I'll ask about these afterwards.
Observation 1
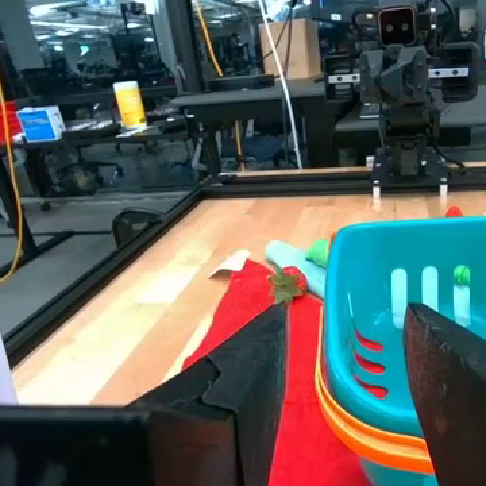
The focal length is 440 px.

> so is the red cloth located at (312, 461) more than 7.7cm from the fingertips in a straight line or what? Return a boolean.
True
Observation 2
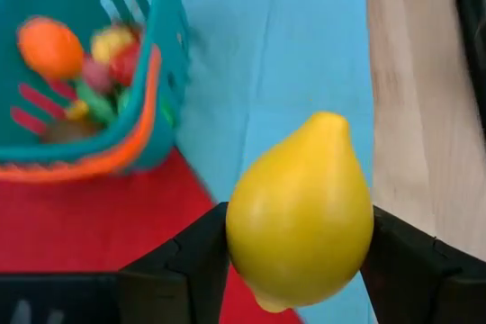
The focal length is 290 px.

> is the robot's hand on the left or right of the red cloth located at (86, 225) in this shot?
right
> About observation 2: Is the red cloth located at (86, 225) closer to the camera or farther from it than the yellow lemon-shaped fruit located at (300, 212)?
farther
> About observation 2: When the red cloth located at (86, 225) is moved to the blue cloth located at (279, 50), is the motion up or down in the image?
up
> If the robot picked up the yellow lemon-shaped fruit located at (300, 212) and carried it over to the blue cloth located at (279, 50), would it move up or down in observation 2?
up
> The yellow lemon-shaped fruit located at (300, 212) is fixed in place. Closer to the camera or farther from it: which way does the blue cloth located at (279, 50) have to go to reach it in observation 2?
closer
